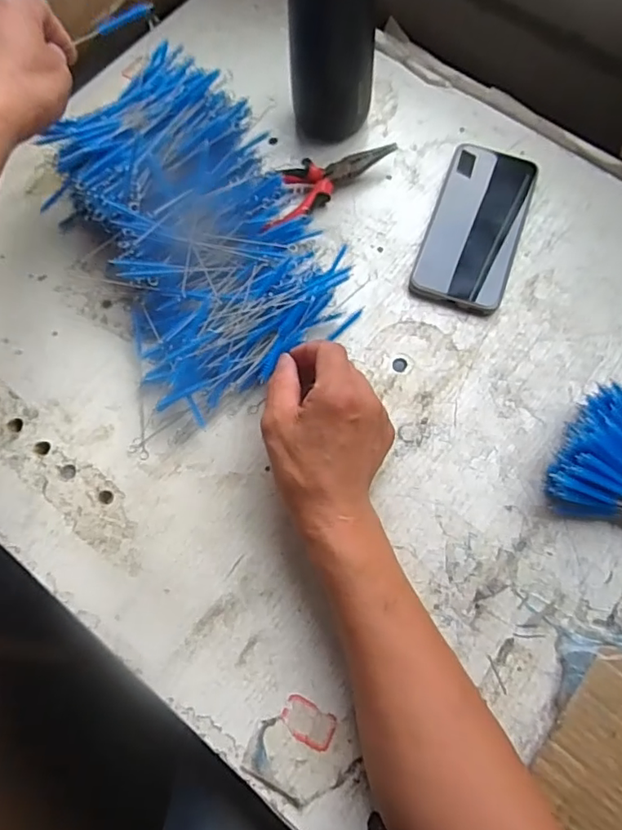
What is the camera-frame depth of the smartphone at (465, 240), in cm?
46.6
